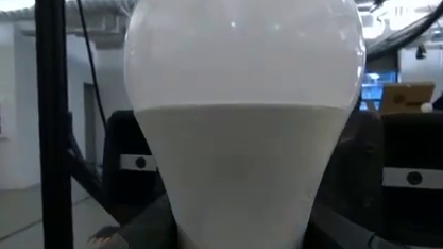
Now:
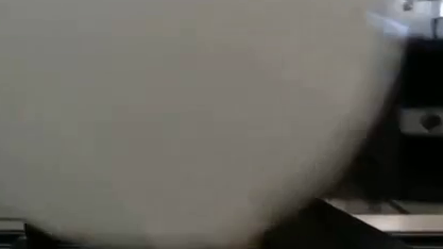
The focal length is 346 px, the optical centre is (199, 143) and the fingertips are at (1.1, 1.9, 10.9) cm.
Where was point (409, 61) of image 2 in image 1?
[388, 131]
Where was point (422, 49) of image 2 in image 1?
[398, 123]
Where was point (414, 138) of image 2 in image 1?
[398, 189]
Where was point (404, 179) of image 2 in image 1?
[394, 225]
